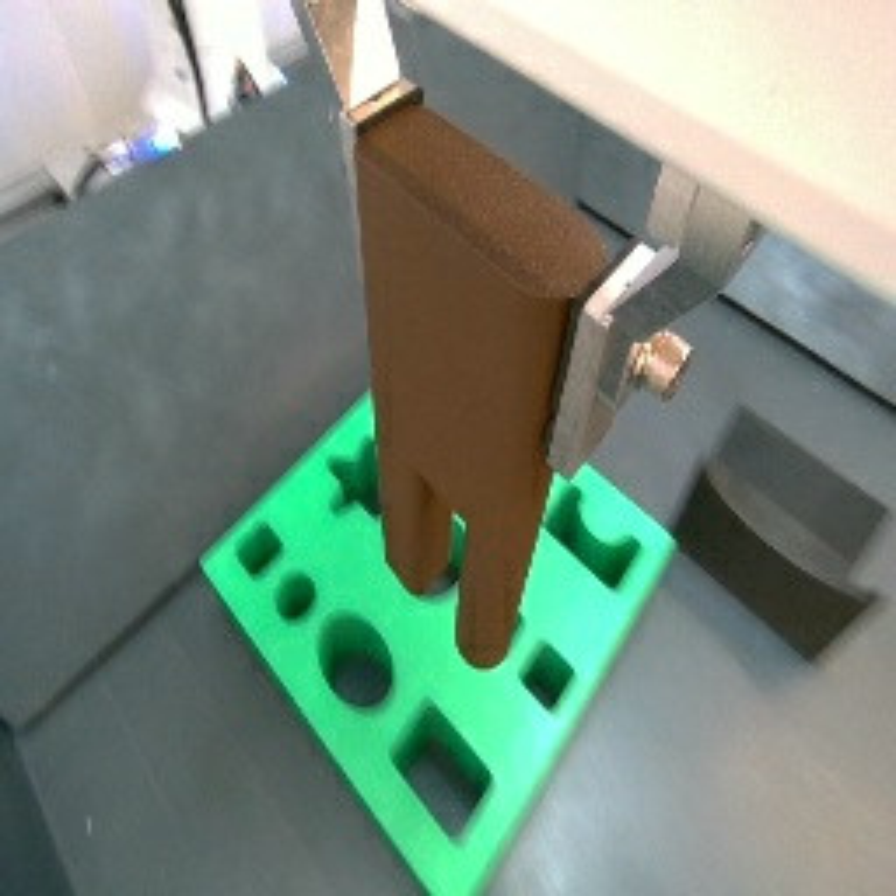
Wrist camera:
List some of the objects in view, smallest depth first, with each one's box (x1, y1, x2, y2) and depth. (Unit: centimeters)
1. green shape sorting board: [203, 399, 676, 896], 35.3 cm
2. dark gray curved block: [676, 410, 886, 658], 40.5 cm

